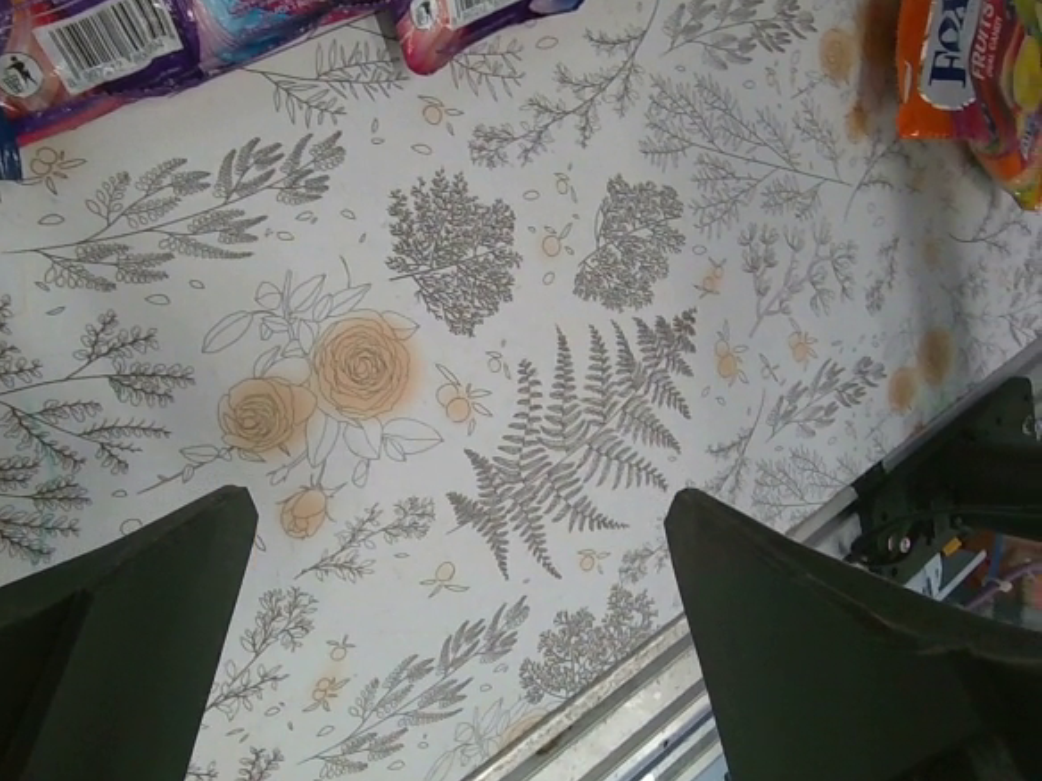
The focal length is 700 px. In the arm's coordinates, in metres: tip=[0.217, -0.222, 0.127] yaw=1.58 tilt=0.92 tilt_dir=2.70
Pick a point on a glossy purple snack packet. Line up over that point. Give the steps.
Glossy purple snack packet: pixel (454, 11)
Where the gripper would land: (301, 442)
Error right in the image ≈ 0.051 m
Error up in the image ≈ 0.156 m
Image right, in the arm's axes = (cos(yaw), sin(yaw)) = (cos(1.58), sin(1.58)) = (-0.009, 1.000)
Image up, in the arm's axes = (-sin(yaw), cos(yaw)) = (-1.000, -0.009)
Move = error right × image right + error up × image up = 0.051 × (-0.009, 1.000) + 0.156 × (-1.000, -0.009) = (-0.156, 0.050) m
Target = tip + move = (0.217, -0.222) + (-0.156, 0.050) = (0.061, -0.172) m
Length of the move = √((-0.156)² + 0.050²) = 0.164 m
Lined up to begin with (within 0.02 m)? 0.164 ≥ 0.02, so no
